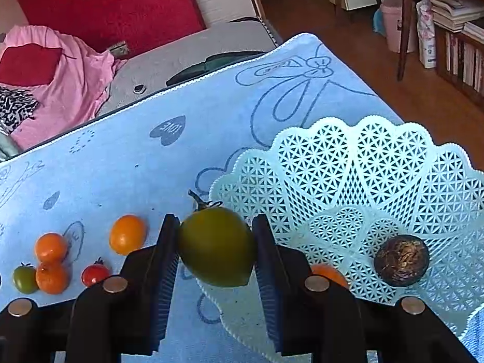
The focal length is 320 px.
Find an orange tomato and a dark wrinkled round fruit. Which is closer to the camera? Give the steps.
Orange tomato: pixel (128, 232), depth ~ 30.1 cm
Dark wrinkled round fruit: pixel (402, 260), depth ~ 17.5 cm
Comparison: 17.5 < 30.1
Closer: dark wrinkled round fruit
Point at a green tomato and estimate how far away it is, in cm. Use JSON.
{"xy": [25, 283], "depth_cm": 29.1}
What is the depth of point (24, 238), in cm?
39.1
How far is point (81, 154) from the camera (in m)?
0.54
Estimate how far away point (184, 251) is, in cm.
11.7
